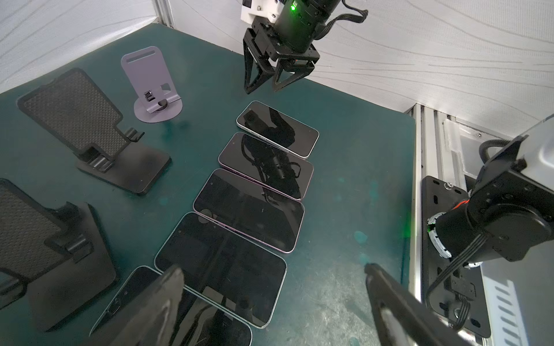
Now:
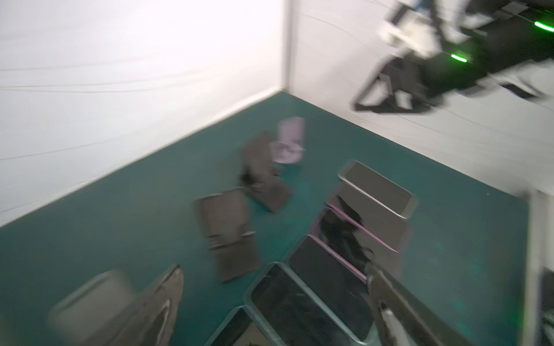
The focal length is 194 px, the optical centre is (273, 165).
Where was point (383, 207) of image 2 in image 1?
[286, 152]
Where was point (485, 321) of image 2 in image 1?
[381, 243]
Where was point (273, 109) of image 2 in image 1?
[142, 49]
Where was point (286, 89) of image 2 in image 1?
[163, 21]
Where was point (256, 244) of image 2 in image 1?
[113, 248]
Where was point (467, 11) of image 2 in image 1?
out of view
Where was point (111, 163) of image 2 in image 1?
out of view
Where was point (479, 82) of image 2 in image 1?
moved
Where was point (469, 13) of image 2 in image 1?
out of view
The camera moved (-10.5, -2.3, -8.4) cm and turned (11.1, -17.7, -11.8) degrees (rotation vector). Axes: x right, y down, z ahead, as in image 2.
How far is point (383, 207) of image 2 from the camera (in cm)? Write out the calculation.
In image 1: (286, 152)
Lens distortion: small
Corrected for the turn = (286, 152) rotated by (-11.1, 17.7, 11.8) degrees = (348, 200)
Parallax in x = 348 − 383 = -35 px
Pixels from centre = 348 − 273 = 75 px
Depth = (focal length × move right − pixels from centre × move ahead) ÷ parallax = (194 × (-10.5) − 75 × (-8.4)) ÷ (-35) = (-2037 − (-630)) ÷ (-35) = -1407 ÷ (-35) = 40.2 cm
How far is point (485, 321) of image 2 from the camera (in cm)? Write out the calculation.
In image 1: (381, 243)
Lens distortion: small, but non-square pixels can throw off triangulation
Estimated depth ≈ 27.3 cm
